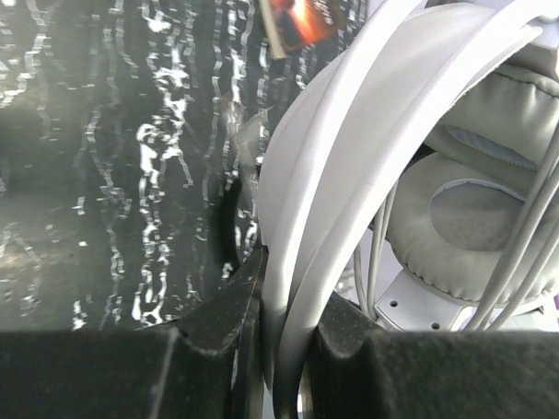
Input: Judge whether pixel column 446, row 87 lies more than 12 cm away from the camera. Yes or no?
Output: No.
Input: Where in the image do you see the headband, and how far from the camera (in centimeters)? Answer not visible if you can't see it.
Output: column 337, row 170, 9 cm
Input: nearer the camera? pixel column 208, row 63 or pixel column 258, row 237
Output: Pixel column 208, row 63.
